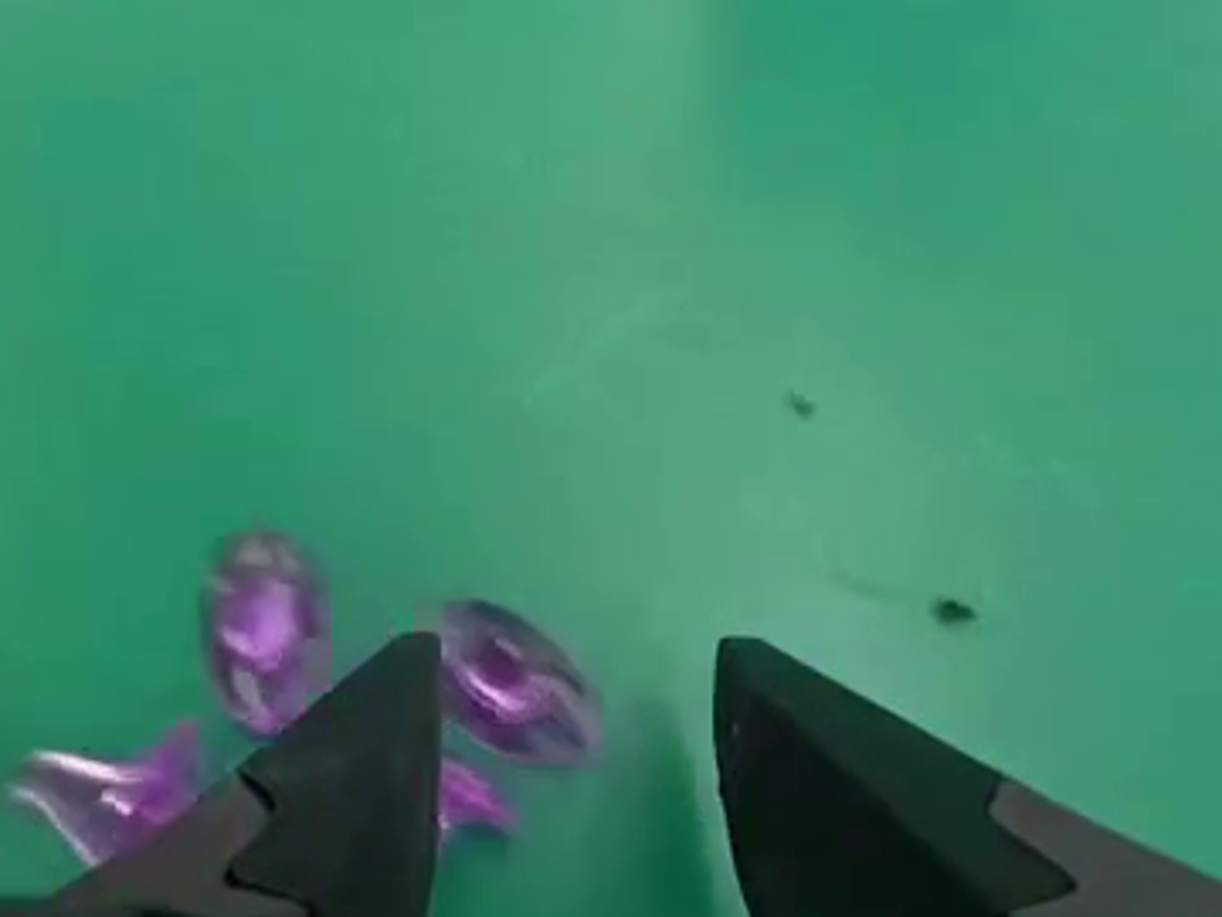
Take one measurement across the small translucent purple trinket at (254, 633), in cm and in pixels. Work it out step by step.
Physical size ≈ 1.5 cm
Edges: (205, 633), (327, 633)
Size in pixels = 327 − 205 = 122 px
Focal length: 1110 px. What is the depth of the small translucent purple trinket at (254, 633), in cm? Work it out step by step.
Distance = focal length × physical size ÷ size in pixels = 1110 × 1.5 ÷ 122 = 13.6 cm
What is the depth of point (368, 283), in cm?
14.9
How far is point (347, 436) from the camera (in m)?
0.14
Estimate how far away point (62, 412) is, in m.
0.14
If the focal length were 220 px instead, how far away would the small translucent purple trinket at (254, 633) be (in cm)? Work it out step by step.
Distance = focal length × physical size ÷ size in pixels = 220 × 1.5 ÷ 122 = 2.7 cm
